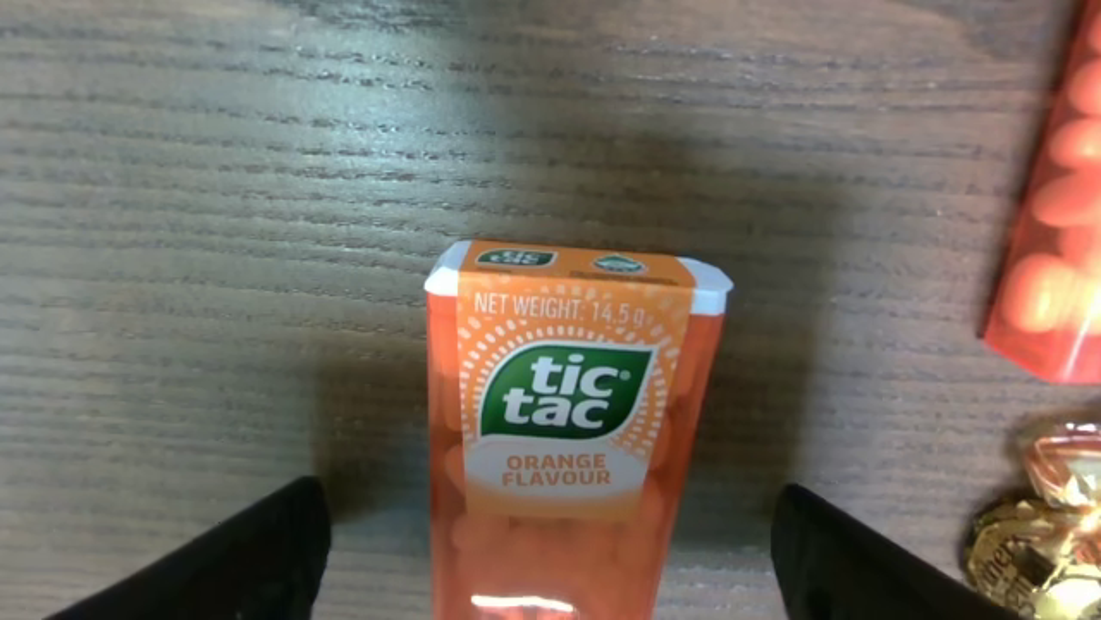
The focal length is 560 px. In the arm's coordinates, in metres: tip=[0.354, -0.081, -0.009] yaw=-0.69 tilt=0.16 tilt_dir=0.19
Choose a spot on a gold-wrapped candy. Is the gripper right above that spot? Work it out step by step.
Gold-wrapped candy: pixel (1033, 534)
Where the gripper would land: (540, 518)
Error right in the picture: about 0.087 m
Error up in the picture: about -0.005 m
Picture right, in the arm's axes = (cos(yaw), sin(yaw)) = (cos(-0.69), sin(-0.69)) = (0.771, -0.637)
Picture up, in the arm's axes = (-sin(yaw), cos(yaw)) = (0.637, 0.771)
Move = error right * picture right + error up * picture up = 0.087 * (0.771, -0.637) + (-0.005) * (0.637, 0.771) = (0.064, -0.059) m
New position = tip + move = (0.354, -0.081) + (0.064, -0.059) = (0.418, -0.140) m
Distance to move = sqrt(0.064^2 + (-0.059)^2) = 0.087 m
Lined up (within 0.02 m)? 0.087 >= 0.02, so no
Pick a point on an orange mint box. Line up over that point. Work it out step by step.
Orange mint box: pixel (577, 433)
Where the gripper would land: (540, 518)
Error right in the picture: about 0.005 m
Error up in the picture: about 0.024 m
Picture right, in the arm's axes = (cos(yaw), sin(yaw)) = (cos(-0.69), sin(-0.69)) = (0.771, -0.637)
Picture up, in the arm's axes = (-sin(yaw), cos(yaw)) = (0.637, 0.771)
Move = error right * picture right + error up * picture up = 0.005 * (0.771, -0.637) + 0.024 * (0.637, 0.771) = (0.019, 0.015) m
New position = tip + move = (0.354, -0.081) + (0.019, 0.015) = (0.373, -0.066) m
Distance to move = sqrt(0.019^2 + 0.015^2) = 0.024 m
Lined up before the move (within 0.02 m)? 0.024 >= 0.02, so no
